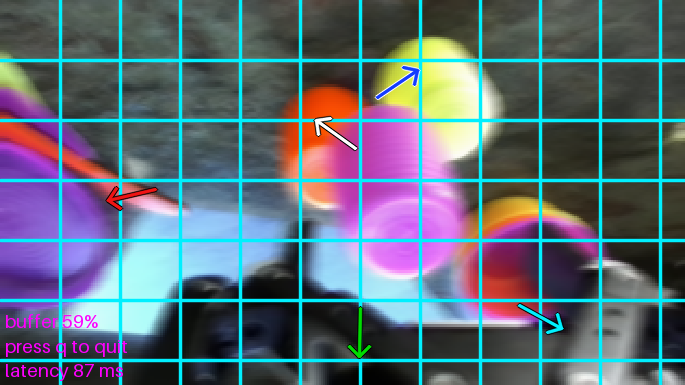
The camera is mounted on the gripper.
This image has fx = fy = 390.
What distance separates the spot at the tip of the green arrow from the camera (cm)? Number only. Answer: 7.9
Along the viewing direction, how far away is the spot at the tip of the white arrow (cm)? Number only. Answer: 26.7
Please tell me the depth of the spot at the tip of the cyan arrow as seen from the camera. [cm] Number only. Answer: 39.1
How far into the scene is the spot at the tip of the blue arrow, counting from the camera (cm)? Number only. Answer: 25.6
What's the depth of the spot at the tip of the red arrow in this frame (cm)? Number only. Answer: 36.0
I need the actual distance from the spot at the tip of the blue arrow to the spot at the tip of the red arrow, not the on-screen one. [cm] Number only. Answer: 29.6
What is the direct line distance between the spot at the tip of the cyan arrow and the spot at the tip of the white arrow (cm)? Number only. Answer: 32.3
